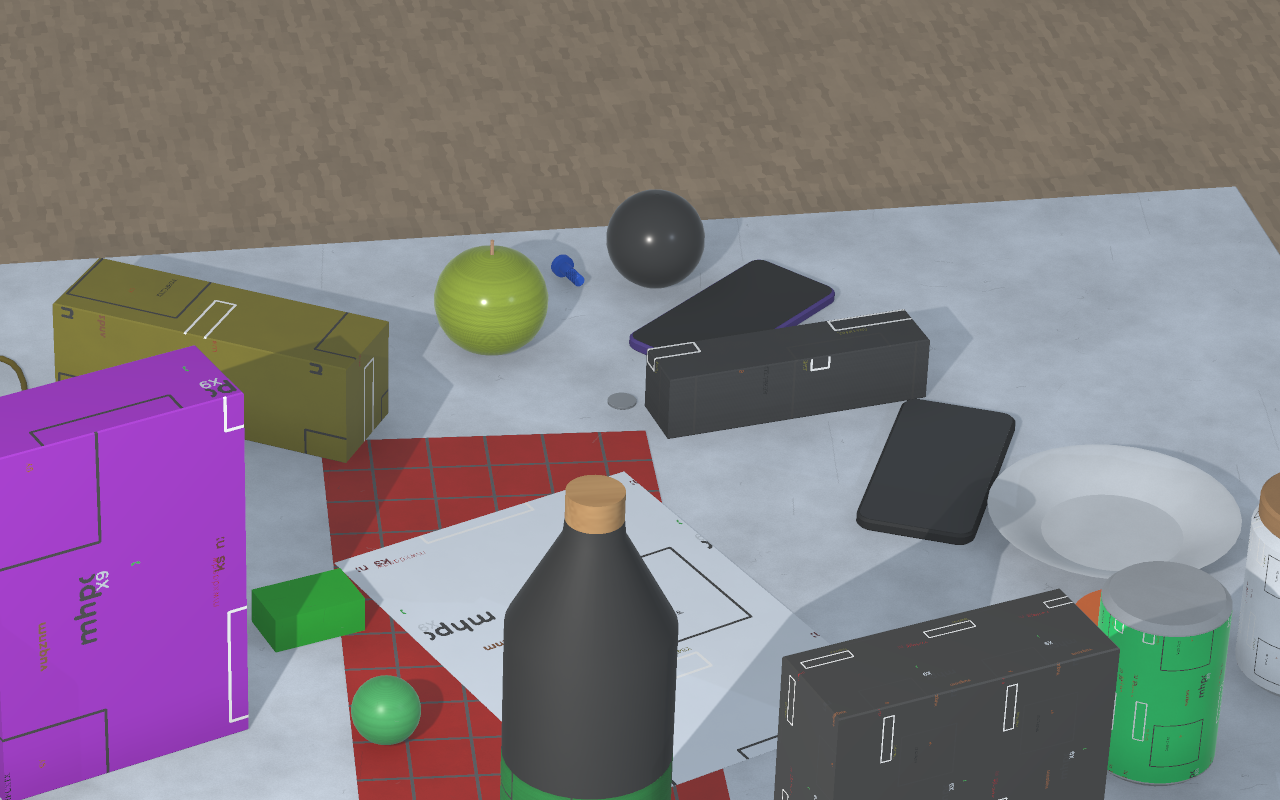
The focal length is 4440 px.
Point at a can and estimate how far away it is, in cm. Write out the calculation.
Location: (1165, 669)
Edge pixels: (1144, 784), (1171, 562)
Apparent size = √((1171 - 1144)² + (784 - 562)²) = 224 px
Real size ≈ 12.7 cm
Distance = focal length · real size / apparent size = 4440 · 12.7 / 224 = 251.7 cm
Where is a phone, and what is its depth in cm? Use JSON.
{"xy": [738, 307], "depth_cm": 296.8}
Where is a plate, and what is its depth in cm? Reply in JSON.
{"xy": [1113, 509], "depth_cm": 277.3}
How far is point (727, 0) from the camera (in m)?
5.50
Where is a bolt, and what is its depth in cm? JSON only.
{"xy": [566, 269], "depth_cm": 300.0}
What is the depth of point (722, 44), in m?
5.39
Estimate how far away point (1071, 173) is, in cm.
513.3
